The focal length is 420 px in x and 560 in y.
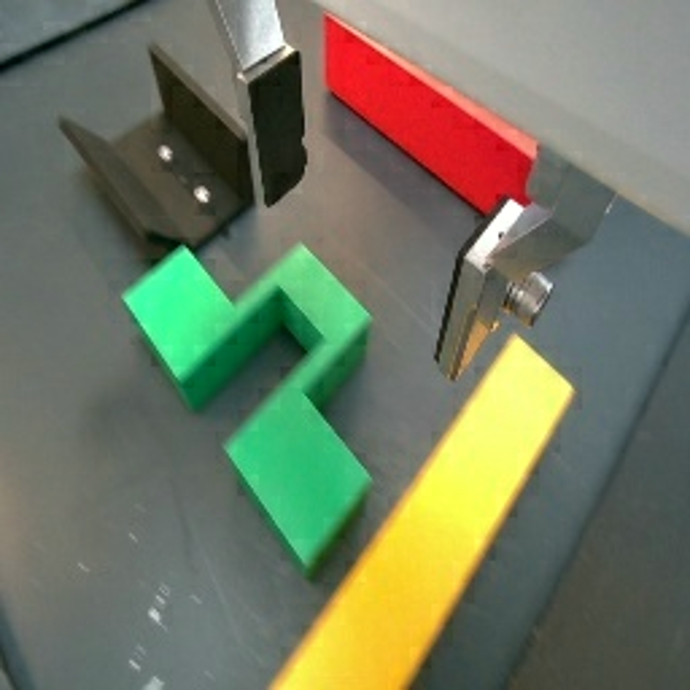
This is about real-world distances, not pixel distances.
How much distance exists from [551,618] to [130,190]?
32.4cm

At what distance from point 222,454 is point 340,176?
195 mm

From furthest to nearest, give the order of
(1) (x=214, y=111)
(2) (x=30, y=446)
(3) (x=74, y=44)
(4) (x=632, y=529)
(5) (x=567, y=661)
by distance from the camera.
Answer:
(3) (x=74, y=44)
(1) (x=214, y=111)
(2) (x=30, y=446)
(4) (x=632, y=529)
(5) (x=567, y=661)

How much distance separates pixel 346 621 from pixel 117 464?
5.84 inches

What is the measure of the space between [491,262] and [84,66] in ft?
1.470

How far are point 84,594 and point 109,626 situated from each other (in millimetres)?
19

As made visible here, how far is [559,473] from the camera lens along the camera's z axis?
0.244 meters

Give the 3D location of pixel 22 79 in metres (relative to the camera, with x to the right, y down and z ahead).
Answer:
(-0.294, -0.186, 0.390)

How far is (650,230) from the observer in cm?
33.0

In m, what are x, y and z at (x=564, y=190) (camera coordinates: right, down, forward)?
(0.048, -0.024, 0.088)

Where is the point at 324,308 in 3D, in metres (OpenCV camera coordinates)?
(-0.007, -0.016, 0.252)

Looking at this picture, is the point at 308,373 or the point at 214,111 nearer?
the point at 308,373

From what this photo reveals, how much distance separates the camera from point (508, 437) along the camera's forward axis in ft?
0.697

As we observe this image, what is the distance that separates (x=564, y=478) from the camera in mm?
243

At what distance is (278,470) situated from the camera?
8.23 inches

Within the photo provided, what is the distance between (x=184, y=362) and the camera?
233mm

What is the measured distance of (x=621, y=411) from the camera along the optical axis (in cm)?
26.2

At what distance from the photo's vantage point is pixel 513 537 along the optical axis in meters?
0.228

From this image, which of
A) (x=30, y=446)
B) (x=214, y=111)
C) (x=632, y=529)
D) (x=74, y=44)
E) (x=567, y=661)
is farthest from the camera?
(x=74, y=44)

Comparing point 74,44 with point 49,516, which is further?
point 74,44

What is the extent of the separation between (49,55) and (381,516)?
453 mm

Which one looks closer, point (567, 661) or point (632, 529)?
point (567, 661)

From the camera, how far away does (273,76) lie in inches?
6.14
